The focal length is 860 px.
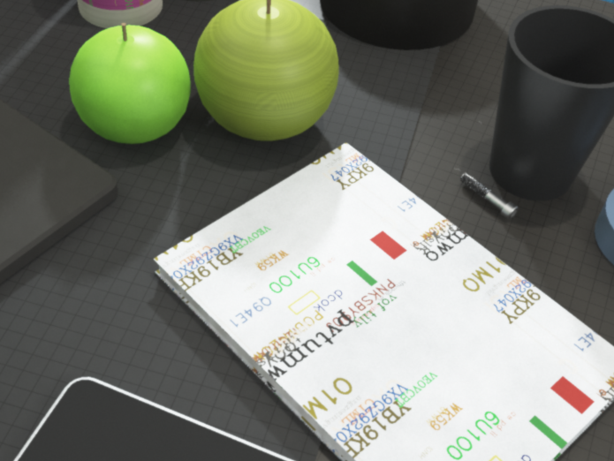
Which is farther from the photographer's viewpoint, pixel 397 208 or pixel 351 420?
pixel 397 208

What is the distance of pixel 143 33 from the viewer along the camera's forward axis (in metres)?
0.472

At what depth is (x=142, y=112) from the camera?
46.3cm

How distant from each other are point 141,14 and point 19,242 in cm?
20.9

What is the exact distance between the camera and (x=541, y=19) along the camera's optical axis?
0.464 meters

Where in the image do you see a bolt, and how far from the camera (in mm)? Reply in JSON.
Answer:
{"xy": [490, 197], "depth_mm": 483}

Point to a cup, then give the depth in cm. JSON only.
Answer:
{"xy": [555, 109], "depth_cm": 43.3}

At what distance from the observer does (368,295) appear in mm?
424

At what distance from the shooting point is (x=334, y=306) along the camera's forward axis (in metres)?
0.418

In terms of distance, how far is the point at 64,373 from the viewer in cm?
39.7

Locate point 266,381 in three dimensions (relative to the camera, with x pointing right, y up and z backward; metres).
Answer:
(-0.019, -0.071, -0.400)

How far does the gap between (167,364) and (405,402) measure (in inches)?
4.43

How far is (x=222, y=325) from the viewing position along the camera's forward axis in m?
0.407

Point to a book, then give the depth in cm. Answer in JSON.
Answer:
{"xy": [397, 335], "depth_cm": 40.9}

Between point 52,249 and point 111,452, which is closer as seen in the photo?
point 111,452

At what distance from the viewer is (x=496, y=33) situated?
0.599 meters

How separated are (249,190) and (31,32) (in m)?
0.203

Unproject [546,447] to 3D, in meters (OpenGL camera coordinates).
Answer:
(0.105, -0.095, -0.375)

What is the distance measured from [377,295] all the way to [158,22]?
0.887ft
